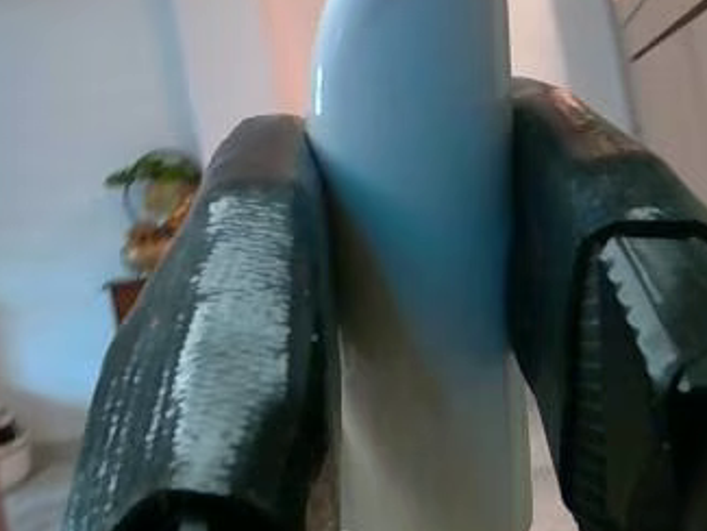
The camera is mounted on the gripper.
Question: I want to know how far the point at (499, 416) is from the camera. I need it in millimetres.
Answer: Depth: 97 mm.

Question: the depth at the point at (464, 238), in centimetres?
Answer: About 8.3 cm.

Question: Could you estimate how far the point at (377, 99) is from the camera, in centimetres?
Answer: Around 7.6 cm.

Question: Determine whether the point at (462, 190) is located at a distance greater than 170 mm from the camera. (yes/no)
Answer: no

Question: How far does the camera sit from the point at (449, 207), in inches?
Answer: About 3.2 in.

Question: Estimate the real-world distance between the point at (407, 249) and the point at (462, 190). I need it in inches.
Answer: I get 0.3 in.

